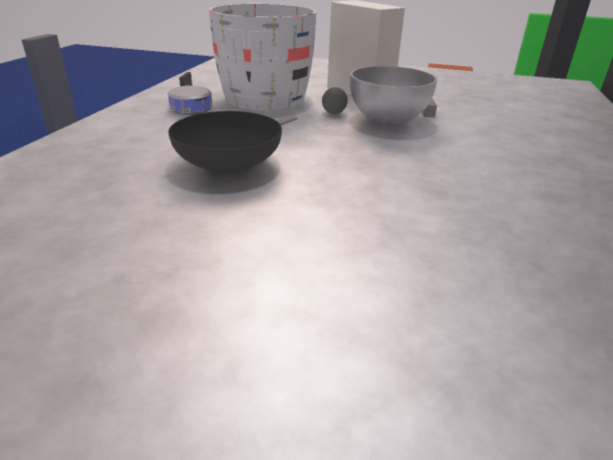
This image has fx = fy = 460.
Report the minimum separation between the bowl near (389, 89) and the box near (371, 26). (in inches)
1.6

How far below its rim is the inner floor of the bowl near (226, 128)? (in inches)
2.1

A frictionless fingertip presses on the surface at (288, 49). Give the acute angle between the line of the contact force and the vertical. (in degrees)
86

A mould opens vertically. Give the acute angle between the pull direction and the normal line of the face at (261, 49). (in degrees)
86

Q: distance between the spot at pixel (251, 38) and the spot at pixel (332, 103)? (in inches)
7.6

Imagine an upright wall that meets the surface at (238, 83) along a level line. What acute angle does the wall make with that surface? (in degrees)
10

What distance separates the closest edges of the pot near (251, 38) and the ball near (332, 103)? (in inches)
2.1

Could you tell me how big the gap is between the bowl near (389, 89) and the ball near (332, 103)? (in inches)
0.6

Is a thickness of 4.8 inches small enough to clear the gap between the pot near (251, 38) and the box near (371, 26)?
No.

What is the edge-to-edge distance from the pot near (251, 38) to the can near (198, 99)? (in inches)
1.2

